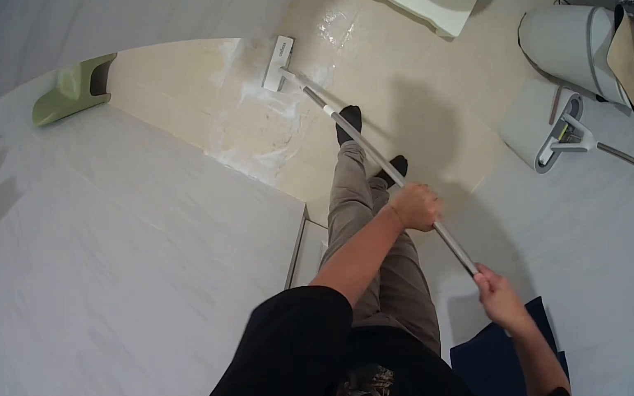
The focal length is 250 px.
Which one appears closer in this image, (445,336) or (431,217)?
(431,217)

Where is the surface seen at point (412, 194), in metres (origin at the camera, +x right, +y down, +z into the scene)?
(0.187, -0.007, 0.470)

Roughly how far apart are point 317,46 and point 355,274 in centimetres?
84.8

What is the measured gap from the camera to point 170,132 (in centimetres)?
110.2

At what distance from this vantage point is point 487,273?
376 mm

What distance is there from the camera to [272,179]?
120.5 cm

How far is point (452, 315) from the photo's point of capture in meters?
0.843

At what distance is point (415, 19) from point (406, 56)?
16.1cm

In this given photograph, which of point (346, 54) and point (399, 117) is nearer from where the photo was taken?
point (346, 54)

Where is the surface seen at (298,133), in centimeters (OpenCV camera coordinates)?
(-7.9, -27.3, 105.3)

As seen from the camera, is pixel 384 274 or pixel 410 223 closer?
pixel 410 223

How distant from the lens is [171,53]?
91.3 centimetres

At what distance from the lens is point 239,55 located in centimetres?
89.0

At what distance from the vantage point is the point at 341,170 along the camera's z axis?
882 mm

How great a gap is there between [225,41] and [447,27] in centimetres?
85.0

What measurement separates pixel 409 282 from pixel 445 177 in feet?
2.158

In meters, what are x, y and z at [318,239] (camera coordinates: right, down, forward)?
(0.006, 0.200, 1.208)

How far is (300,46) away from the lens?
853 millimetres

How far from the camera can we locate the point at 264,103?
98.0cm

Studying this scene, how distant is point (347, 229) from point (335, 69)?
62.4 centimetres

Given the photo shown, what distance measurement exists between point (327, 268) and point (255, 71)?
86.6cm

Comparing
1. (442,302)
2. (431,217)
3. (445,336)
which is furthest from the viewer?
(442,302)

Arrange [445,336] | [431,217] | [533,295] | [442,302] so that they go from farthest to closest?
[442,302], [445,336], [533,295], [431,217]
